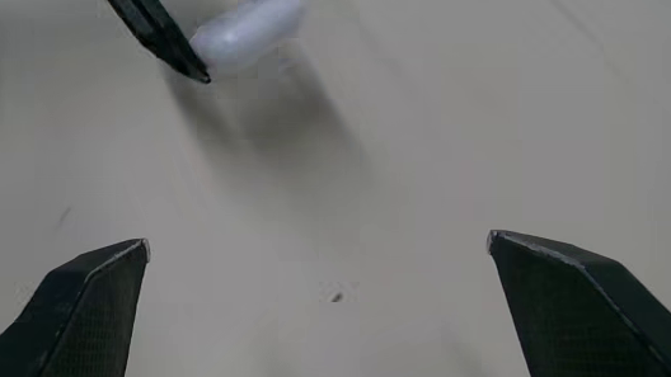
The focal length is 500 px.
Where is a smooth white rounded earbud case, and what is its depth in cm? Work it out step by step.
Position in the image: (243, 34)
Endpoints: (202, 59), (300, 0)
Size in the image = √((300 − 202)² + (59 − 0)²) = 114 px
Actual size ≈ 5.6 cm
Distance = focal length × actual size / size in the image = 500 × 5.6 / 114 = 24.6 cm
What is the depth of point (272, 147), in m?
0.297
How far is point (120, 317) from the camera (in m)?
0.085
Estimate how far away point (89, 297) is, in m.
0.072
